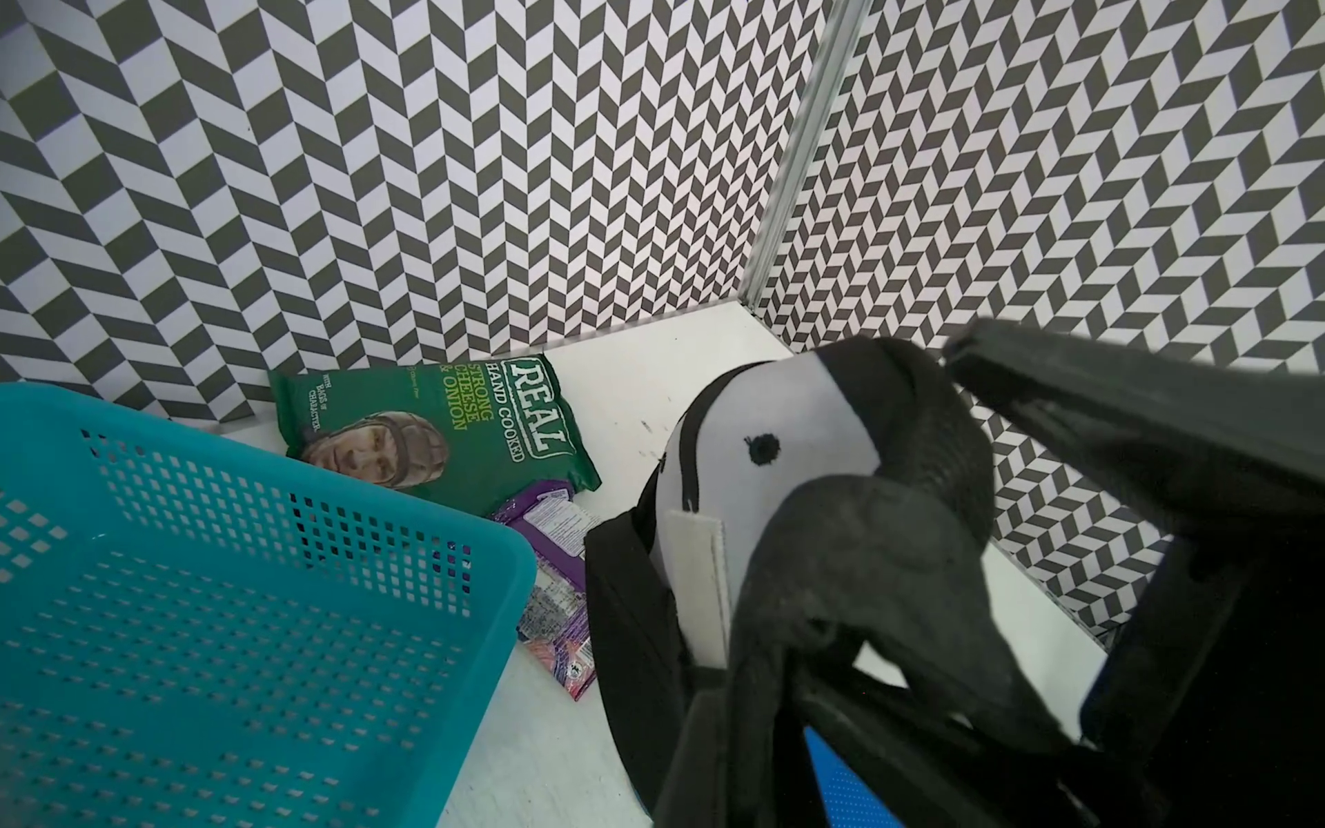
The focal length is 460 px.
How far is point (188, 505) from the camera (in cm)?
33.4
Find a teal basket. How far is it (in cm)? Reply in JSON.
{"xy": [259, 619], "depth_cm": 34.8}
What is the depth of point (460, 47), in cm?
36.9
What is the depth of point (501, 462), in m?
0.462
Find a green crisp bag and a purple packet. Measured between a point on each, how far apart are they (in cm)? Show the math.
Green crisp bag: at (453, 435), depth ≈ 46.4 cm
Purple packet: at (540, 513), depth ≈ 43.4 cm
Offset in the image plane ≈ 12.1 cm
Depth offset = 46.4 - 43.4 = 3.0 cm
Straight-line distance = sqrt(offset in the image plane^2 + depth offset^2) = sqrt(12.1^2 + 3.0^2) = 12.5 cm
